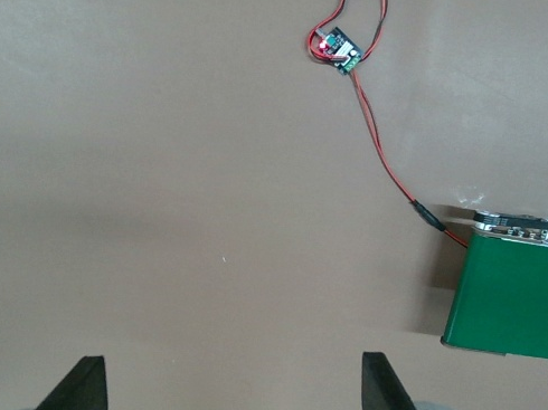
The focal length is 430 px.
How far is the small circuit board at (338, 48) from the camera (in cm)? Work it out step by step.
Real span ≈ 5.0 cm
Edge pixels: (326, 36), (355, 65)
Span in pixels = √((355 − 326)² + (65 − 36)²) = 41 px
Depth = focal length × real span / span in pixels = 430 × 5.0 / 41 = 52.4 cm
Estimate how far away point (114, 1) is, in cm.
51.8
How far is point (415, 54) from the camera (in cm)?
53.8
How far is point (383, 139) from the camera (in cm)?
56.0
